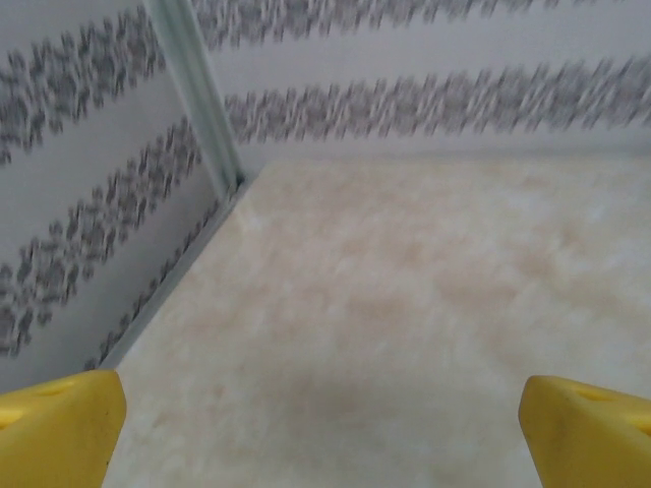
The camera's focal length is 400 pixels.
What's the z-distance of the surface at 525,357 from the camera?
29.3 cm
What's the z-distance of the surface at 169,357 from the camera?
35.4 cm
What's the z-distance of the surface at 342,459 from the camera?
26.2 cm
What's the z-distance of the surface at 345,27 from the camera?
46.5 cm
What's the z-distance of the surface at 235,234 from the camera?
48.3 cm
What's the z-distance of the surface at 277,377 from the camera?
31.9 cm
